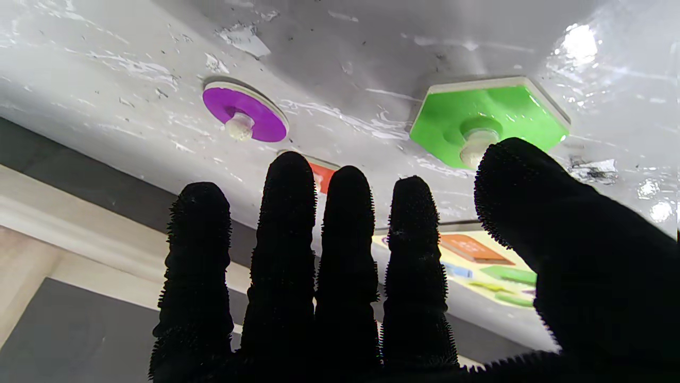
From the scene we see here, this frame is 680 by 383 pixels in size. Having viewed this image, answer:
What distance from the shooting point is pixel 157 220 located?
414 mm

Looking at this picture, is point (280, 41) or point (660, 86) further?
point (280, 41)

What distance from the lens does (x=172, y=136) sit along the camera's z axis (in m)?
0.214

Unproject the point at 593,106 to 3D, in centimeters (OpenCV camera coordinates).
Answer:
(7.3, -2.5, 8.1)

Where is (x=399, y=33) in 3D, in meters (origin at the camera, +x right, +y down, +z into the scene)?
(0.018, -0.045, 0.080)

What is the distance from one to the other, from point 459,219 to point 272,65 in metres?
0.140

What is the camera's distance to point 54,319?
35.1 cm

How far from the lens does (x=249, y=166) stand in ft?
0.722

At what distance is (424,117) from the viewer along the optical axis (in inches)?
4.09

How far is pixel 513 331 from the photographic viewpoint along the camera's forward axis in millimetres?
624

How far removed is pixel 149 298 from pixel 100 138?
0.235m

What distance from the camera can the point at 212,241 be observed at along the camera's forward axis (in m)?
0.100

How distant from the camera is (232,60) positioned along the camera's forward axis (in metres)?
0.114

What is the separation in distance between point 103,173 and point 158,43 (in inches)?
14.20

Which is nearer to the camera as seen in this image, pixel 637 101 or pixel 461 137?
pixel 637 101

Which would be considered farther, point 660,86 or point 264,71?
point 264,71

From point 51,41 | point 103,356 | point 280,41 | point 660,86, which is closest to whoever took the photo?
point 660,86

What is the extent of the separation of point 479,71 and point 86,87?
22.7 centimetres

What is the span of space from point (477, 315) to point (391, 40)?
0.640 meters

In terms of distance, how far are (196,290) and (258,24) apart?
0.294 ft

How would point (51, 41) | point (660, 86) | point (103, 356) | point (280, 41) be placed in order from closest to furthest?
point (660, 86), point (280, 41), point (51, 41), point (103, 356)

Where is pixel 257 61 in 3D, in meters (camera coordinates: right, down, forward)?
(-0.029, -0.050, 0.109)

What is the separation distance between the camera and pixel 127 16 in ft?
0.360
